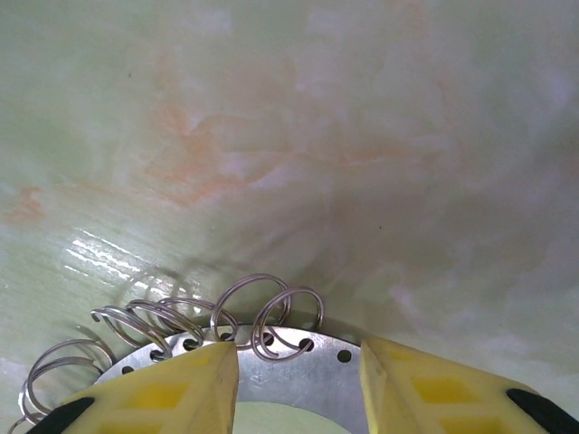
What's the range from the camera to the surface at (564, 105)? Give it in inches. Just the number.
3.3

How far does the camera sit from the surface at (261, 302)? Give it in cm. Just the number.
10.2

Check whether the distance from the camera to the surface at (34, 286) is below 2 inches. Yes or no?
No

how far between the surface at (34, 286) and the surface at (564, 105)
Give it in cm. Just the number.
15.1

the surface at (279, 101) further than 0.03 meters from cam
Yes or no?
Yes

